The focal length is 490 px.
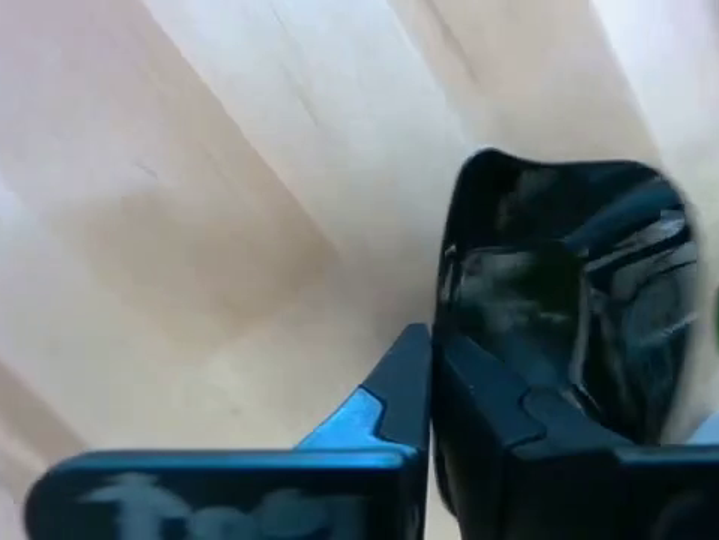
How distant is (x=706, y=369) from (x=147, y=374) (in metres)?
0.161

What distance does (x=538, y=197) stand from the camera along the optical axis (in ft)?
0.390

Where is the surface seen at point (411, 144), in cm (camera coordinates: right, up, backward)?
(1.3, 3.0, -11.7)

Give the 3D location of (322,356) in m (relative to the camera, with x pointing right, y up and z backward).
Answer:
(-0.009, -0.022, -0.127)

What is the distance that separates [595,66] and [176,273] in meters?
0.116

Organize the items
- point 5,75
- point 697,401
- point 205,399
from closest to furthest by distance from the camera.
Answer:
1. point 5,75
2. point 205,399
3. point 697,401

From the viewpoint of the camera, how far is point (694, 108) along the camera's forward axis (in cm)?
12.8

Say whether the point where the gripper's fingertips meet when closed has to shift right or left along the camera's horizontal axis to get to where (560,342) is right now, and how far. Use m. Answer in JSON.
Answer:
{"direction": "right", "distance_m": 0.030}

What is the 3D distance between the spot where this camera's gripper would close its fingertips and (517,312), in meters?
0.021

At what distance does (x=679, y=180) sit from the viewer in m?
0.133

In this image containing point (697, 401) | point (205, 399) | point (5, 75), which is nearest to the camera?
point (5, 75)

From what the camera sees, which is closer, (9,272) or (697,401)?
(9,272)

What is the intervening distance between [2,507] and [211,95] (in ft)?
0.356

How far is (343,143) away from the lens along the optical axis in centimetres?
11.5

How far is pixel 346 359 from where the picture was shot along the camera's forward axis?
12.8 cm

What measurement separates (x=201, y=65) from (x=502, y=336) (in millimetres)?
89

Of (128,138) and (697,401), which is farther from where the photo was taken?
(697,401)

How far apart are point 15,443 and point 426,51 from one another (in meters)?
0.132

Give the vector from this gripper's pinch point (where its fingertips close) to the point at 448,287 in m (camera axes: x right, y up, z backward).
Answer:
(0.003, 0.014, -0.006)

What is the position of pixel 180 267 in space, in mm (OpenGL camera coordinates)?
(-41, 1, -115)

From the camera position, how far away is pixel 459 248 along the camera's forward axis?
0.115m

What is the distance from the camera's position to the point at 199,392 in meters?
0.123

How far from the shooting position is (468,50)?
0.114 m

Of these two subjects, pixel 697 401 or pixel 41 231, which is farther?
pixel 697 401

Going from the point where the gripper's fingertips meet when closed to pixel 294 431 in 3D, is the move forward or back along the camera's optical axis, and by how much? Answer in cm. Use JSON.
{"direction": "forward", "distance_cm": 2.2}

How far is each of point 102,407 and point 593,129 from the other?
14.1cm

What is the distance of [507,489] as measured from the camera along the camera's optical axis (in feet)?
0.202
